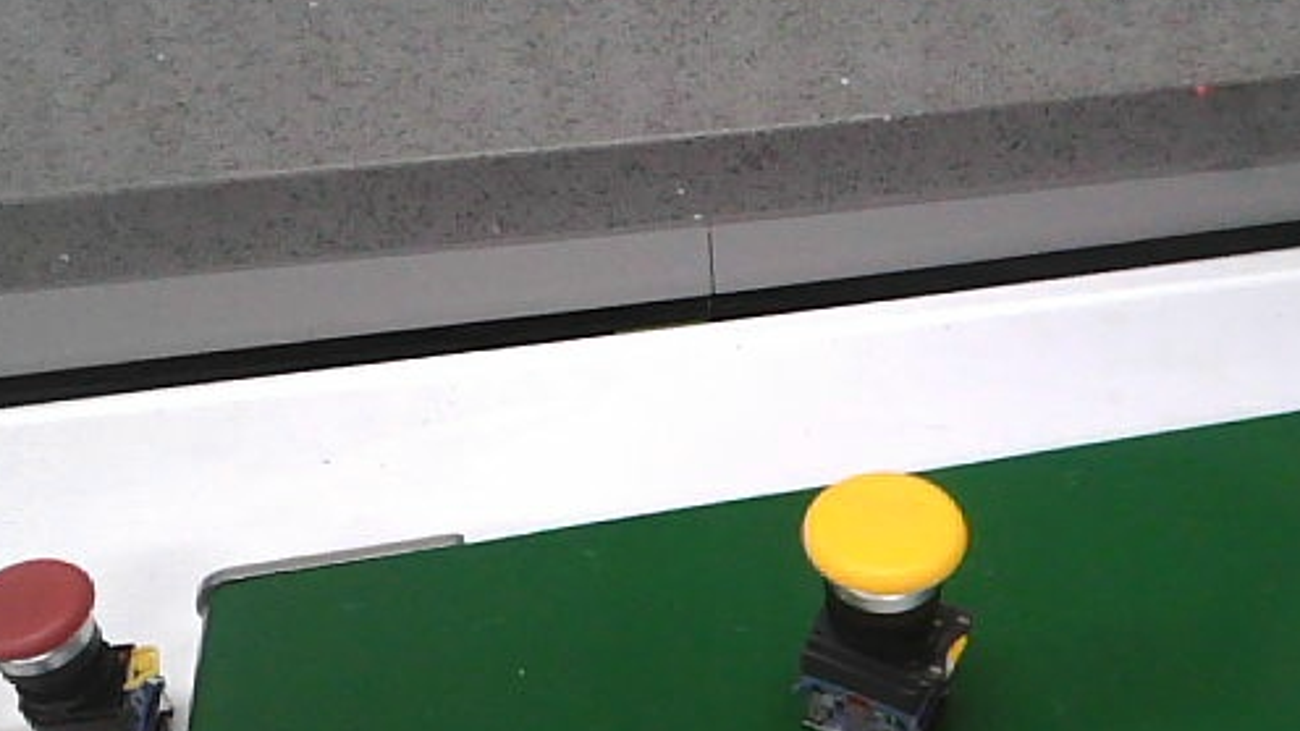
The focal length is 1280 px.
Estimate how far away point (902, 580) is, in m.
0.293
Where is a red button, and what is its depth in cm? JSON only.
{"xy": [30, 603], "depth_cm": 37.6}
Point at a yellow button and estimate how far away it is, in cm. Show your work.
Position in the image: (887, 530)
Opposite edges: (803, 534), (965, 534)
Apparent span = 965 − 803 = 162 px
True span ≈ 3.8 cm
Depth = focal length × true span ÷ apparent span = 1280 × 3.8 ÷ 162 = 30.0 cm
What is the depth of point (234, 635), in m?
0.375
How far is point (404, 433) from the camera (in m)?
0.535
